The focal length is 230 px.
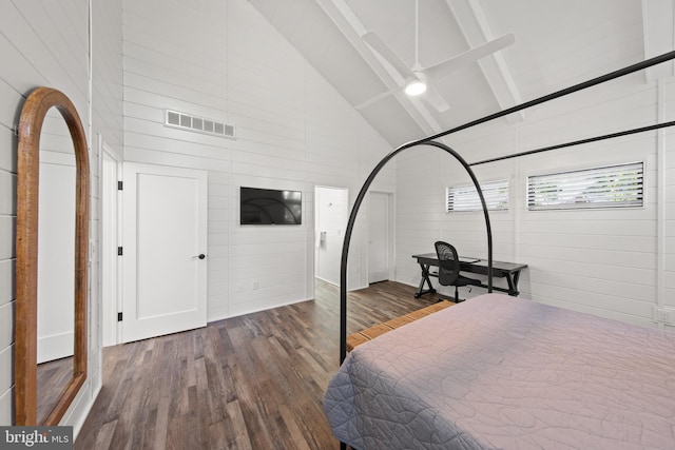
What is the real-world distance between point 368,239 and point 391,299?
1.36 meters

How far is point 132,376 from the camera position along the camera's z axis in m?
2.02

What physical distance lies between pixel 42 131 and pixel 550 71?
177 inches

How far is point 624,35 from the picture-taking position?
7.64 ft

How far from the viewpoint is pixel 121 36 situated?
2.63m

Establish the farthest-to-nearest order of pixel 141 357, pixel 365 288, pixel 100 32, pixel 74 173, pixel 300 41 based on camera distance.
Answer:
pixel 365 288, pixel 300 41, pixel 141 357, pixel 100 32, pixel 74 173

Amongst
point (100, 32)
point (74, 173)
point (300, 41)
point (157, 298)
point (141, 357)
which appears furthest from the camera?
point (300, 41)

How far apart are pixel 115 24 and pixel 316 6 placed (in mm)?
2371

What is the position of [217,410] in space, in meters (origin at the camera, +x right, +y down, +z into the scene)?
(-0.86, 1.33, 1.66)

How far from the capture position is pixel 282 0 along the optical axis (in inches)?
129

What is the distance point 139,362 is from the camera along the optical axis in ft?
7.30

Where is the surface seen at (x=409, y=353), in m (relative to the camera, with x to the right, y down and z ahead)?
(0.35, 0.62, 1.13)

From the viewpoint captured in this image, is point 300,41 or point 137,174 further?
point 300,41

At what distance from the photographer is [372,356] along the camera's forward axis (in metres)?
1.12

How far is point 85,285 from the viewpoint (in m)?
1.56

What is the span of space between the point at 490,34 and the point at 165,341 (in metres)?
5.04

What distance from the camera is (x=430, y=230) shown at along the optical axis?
457 centimetres

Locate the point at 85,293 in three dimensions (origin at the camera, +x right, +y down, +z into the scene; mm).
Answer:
(-1685, 459, 1560)

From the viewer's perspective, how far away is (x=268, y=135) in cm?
360

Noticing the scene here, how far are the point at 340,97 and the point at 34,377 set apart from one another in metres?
4.81

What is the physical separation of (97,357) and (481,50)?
3888 mm

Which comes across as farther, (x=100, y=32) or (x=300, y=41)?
(x=300, y=41)
